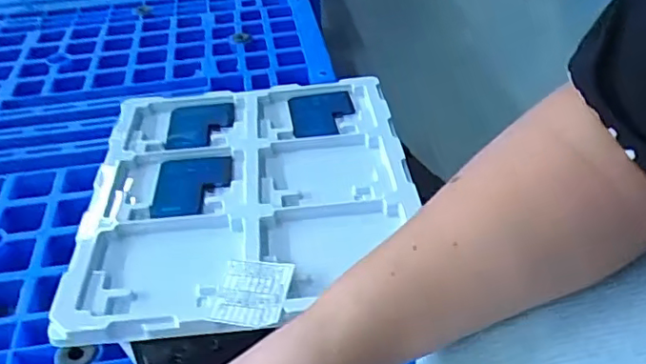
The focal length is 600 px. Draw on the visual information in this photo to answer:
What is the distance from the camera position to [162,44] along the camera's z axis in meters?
0.852

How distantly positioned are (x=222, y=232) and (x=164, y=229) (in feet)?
0.156

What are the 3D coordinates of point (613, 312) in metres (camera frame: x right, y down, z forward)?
(0.141, 0.063, 0.291)

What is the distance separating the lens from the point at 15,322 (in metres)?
0.481

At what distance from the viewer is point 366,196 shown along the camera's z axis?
51.9cm

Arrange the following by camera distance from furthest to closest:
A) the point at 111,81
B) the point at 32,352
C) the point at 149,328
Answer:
the point at 111,81
the point at 32,352
the point at 149,328

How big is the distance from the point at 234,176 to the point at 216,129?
3.45 inches

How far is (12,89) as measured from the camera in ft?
2.538

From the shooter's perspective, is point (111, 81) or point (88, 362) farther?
point (111, 81)

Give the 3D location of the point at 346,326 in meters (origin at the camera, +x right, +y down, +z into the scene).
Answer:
(0.010, 0.064, 0.267)

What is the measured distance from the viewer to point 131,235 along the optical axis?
486 mm

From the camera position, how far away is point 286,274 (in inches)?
17.23

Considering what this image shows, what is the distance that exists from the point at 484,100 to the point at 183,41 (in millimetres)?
1533

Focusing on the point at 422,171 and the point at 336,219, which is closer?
the point at 336,219

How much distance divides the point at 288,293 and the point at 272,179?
13.2cm

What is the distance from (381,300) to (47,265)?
370 mm

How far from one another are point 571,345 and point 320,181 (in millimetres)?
284

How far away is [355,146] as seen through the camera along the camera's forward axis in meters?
0.574

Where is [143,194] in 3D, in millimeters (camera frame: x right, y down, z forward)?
(-160, 11, 534)

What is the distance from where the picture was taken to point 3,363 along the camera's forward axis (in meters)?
0.451

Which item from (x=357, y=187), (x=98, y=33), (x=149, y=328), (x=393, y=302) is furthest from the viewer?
(x=98, y=33)

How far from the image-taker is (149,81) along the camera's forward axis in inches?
30.51

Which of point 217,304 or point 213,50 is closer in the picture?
point 217,304
